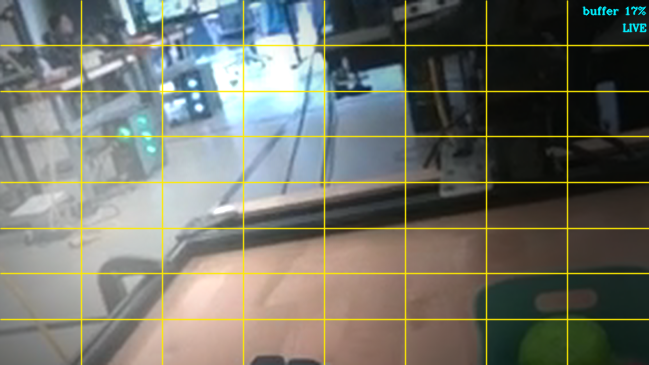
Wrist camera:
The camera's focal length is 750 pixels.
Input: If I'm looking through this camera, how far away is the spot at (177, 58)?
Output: 17.0 feet
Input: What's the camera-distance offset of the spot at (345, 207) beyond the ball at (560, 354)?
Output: 1.3 feet
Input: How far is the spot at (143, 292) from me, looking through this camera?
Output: 2.3 feet
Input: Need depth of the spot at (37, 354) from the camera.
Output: 8.4 feet
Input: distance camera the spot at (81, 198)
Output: 13.6 feet
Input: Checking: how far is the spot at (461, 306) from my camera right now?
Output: 1.9 feet
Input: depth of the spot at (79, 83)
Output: 13.6 feet
